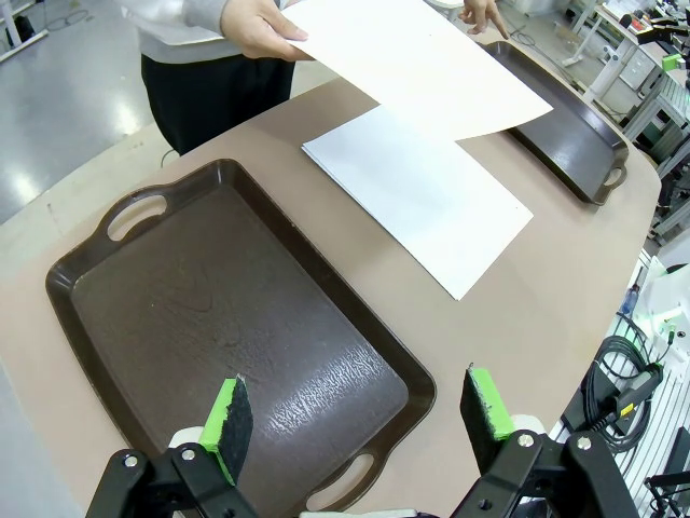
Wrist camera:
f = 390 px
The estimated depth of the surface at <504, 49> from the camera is 75.0 centimeters.
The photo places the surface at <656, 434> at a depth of 56.4 centimeters.
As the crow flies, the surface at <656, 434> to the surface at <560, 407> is 43.4 centimeters.
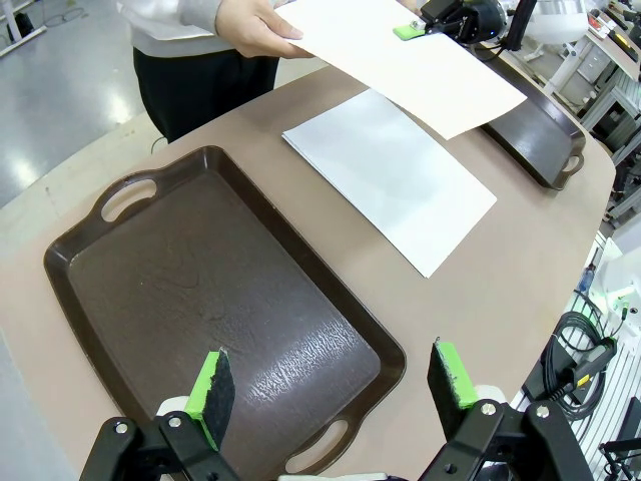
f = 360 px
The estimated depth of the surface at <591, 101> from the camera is 199.5 centimeters.
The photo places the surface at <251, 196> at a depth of 45.4 centimeters.
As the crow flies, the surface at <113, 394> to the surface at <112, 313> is 9.9 centimeters.
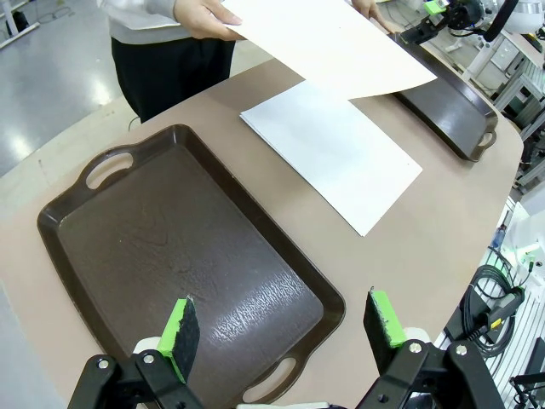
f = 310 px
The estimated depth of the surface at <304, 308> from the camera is 40.1 centimeters.
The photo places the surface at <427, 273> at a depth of 45.9 centimeters.
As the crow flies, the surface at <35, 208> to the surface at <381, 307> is 50.7 centimeters.
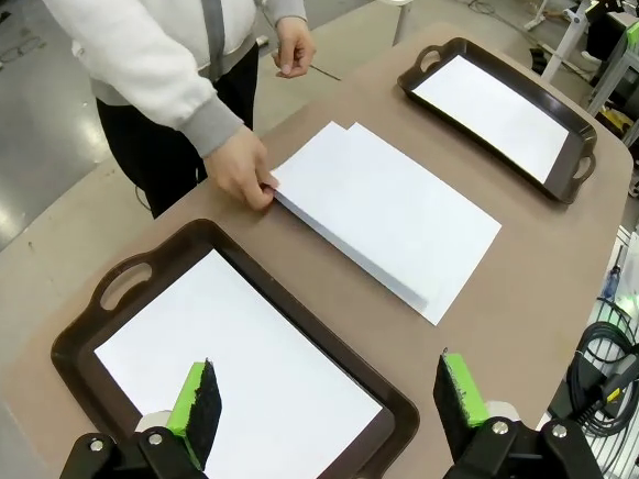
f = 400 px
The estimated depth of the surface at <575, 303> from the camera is 53.4 centimeters.
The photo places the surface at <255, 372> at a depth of 45.0 centimeters.
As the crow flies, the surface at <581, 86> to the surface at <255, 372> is 293.1 centimeters.
